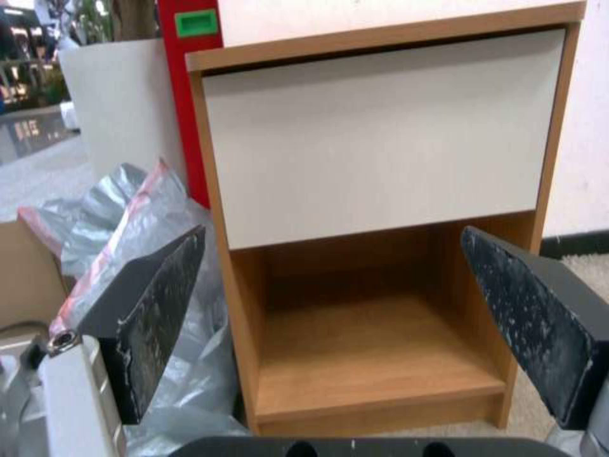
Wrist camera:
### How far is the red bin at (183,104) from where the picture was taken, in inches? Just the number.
30.8

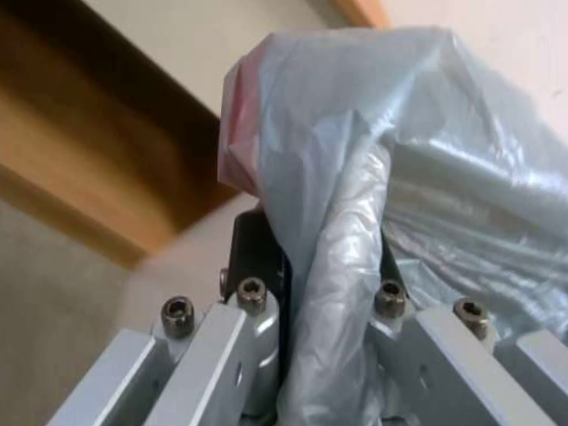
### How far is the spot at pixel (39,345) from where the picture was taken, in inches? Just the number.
17.0

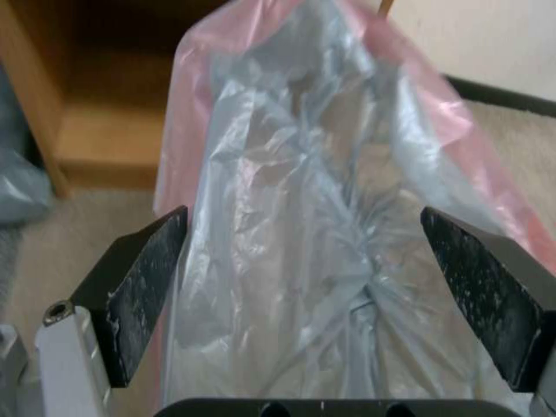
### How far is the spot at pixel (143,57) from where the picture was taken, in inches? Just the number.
19.3

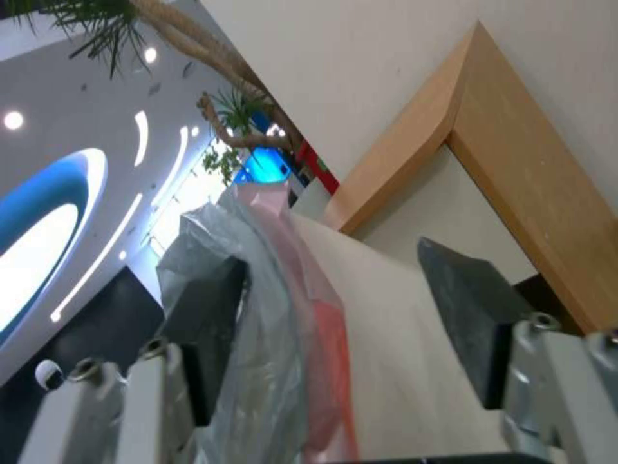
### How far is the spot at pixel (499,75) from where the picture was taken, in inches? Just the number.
18.9

